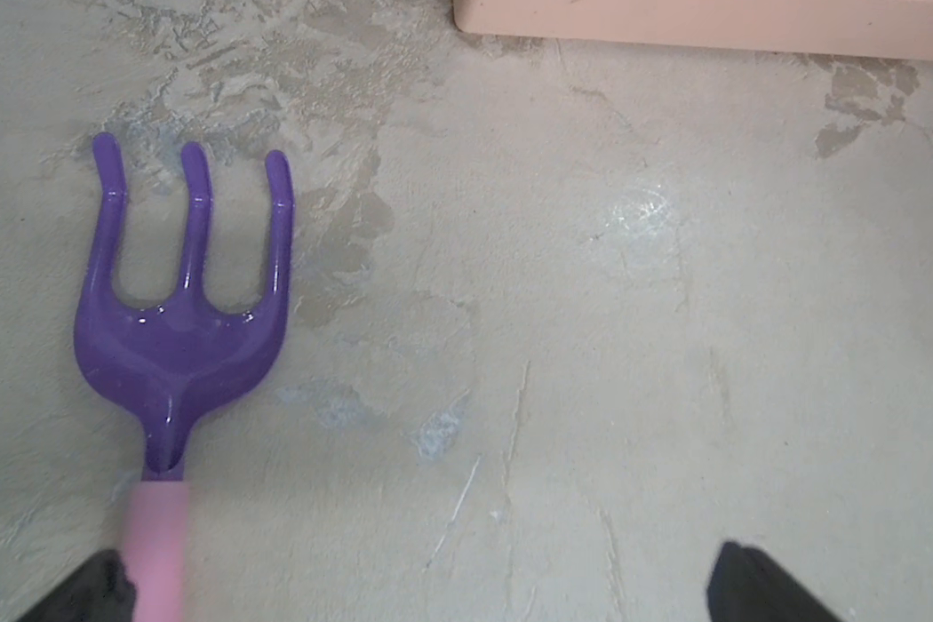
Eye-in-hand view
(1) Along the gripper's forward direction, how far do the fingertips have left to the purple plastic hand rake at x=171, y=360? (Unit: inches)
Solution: I'd say 4.1 inches.
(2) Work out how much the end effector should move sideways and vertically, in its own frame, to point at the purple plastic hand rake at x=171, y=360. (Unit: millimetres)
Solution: Move the gripper 90 millimetres left and 37 millimetres down.
